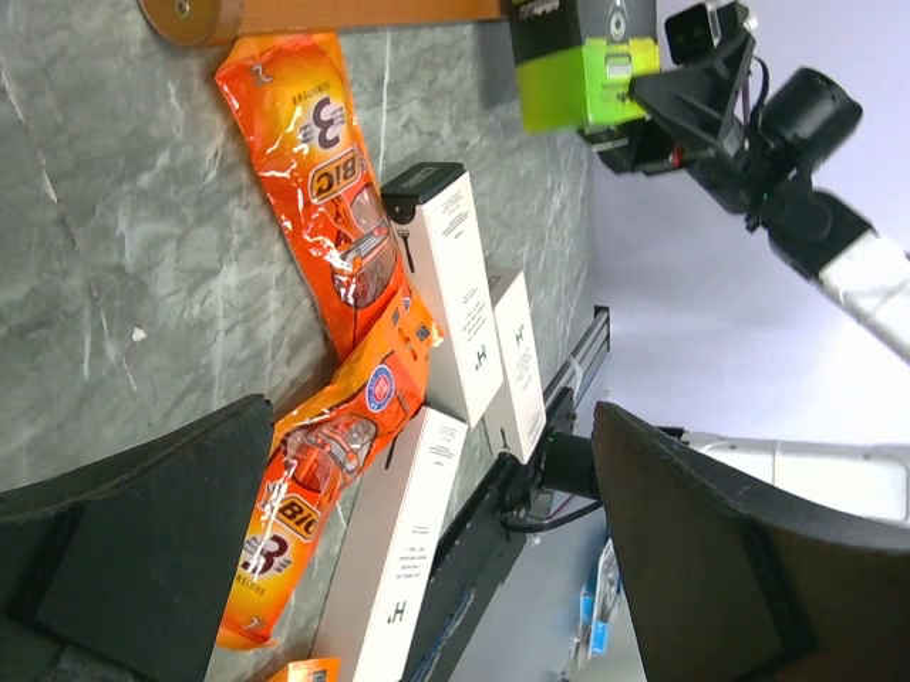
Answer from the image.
Carrying the orange packet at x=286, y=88 to the lime-green-and-black pack means a horizontal move to the right in the frame.
In image terms, the vertical direction the lime-green-and-black pack must move to reach the white box at x=367, y=624 is down.
With the white box at x=367, y=624 as the reference, the lime-green-and-black pack lies to the right in the picture.
The way the white box at x=367, y=624 must go, vertically in the frame, to land at the orange packet is up.
